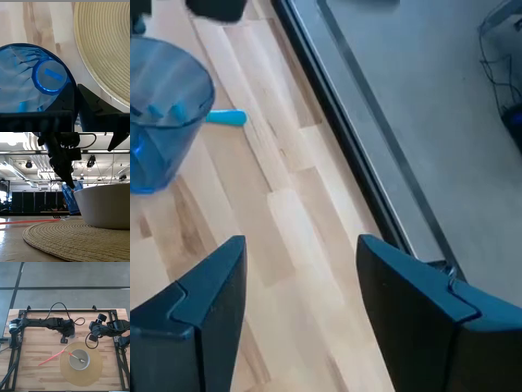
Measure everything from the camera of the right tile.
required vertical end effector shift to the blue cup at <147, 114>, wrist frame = up 18 mm
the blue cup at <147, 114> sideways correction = left 107 mm
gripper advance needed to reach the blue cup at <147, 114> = 173 mm
